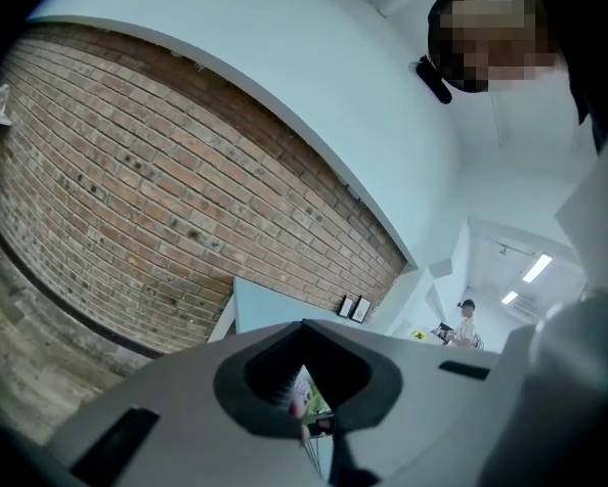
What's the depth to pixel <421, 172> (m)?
The depth is 0.852 m.
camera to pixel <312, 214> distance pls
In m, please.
0.755 m from the camera.
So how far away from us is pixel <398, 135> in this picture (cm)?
Looks like 68.0 cm.
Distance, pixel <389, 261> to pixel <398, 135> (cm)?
Somewhere around 91.1 cm.
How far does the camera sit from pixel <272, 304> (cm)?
About 64.7 cm from the camera.
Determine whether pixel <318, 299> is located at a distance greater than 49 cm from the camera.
Yes
